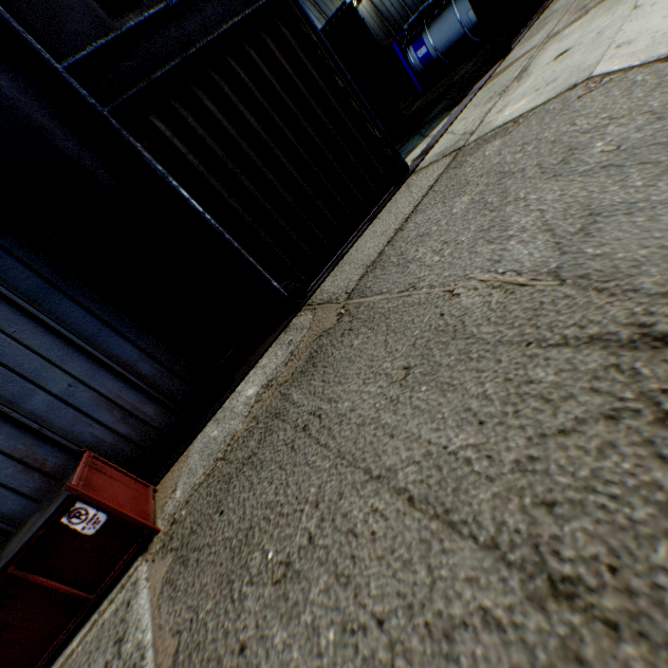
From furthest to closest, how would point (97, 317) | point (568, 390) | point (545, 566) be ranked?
point (97, 317), point (568, 390), point (545, 566)

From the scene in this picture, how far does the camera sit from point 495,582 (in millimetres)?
1649

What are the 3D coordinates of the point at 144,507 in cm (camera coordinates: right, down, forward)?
(-261, 239, 464)

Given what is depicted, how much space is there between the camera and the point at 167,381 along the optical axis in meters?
5.89

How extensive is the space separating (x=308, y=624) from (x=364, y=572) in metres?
0.49

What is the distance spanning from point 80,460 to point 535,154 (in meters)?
7.98

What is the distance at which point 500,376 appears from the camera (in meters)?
2.45

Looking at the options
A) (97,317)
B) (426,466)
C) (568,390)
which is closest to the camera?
(568,390)

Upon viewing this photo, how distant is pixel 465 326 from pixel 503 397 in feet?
3.05

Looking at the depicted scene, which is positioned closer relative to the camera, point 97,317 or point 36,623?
point 36,623

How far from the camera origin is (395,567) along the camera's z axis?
2022 mm

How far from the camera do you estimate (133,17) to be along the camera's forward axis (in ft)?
17.8

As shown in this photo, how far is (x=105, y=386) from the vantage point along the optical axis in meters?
5.43

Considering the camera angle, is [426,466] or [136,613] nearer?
[426,466]

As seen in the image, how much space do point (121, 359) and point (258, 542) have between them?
4.07m

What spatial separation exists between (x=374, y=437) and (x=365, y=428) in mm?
172

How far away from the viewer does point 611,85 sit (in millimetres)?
4648

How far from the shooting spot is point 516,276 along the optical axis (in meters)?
3.28

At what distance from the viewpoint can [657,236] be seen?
9.08 feet

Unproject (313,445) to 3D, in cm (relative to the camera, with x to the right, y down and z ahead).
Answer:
(-20, 112, 341)

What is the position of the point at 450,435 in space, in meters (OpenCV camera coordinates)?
(0.83, 0.72, 2.39)

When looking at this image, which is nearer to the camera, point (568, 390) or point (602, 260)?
point (568, 390)

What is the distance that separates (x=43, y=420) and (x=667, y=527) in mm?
6799
